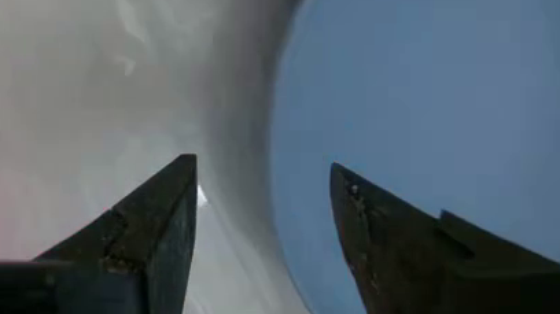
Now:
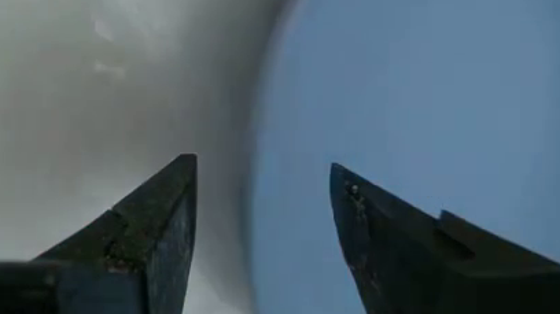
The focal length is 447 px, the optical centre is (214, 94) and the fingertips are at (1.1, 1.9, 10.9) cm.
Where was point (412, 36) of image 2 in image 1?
[406, 36]
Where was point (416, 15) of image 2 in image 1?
[409, 18]
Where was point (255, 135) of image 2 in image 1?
[268, 127]
